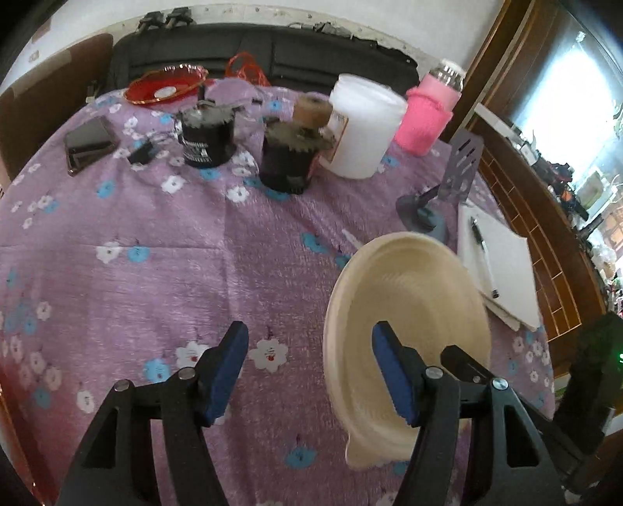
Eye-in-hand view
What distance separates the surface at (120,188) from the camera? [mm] 178 millimetres.
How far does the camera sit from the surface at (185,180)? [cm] That's 20.3 centimetres.
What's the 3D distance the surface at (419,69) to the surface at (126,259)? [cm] Roughly 173.4 centimetres.
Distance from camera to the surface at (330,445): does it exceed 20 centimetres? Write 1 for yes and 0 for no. 0
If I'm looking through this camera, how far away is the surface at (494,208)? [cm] Roughly 35.0 centimetres from the viewpoint.
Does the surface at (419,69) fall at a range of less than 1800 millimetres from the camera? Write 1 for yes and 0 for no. 1
